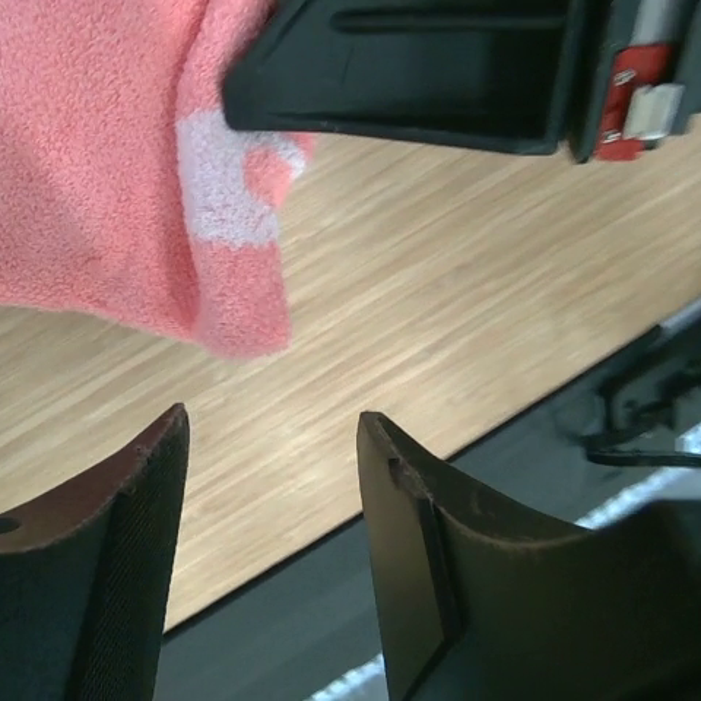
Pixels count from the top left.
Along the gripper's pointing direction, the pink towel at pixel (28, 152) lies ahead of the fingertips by 4.7cm.
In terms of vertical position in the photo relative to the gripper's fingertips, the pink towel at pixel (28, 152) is further up.
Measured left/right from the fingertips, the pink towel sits 6.1cm left.
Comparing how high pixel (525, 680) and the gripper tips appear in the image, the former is lower.
